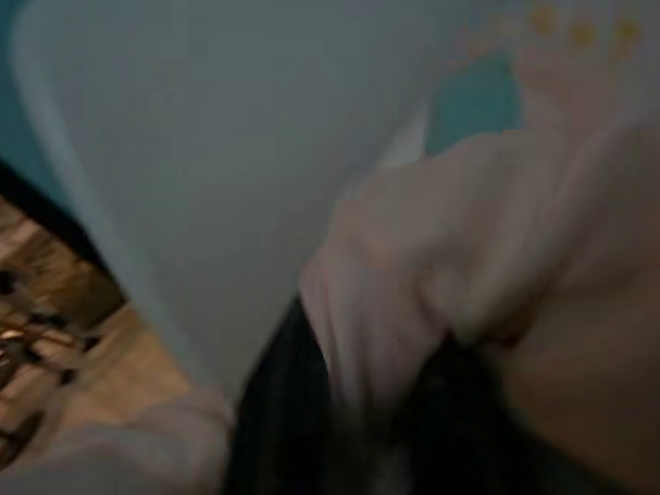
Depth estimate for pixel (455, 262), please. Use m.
roughly 0.072m
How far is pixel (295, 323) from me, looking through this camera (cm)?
roughly 7.0cm
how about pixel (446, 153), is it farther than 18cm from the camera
no
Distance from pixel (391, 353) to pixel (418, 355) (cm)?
roughly 0.4cm
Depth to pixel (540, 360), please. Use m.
roughly 0.076m
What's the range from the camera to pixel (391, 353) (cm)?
roughly 7.0cm
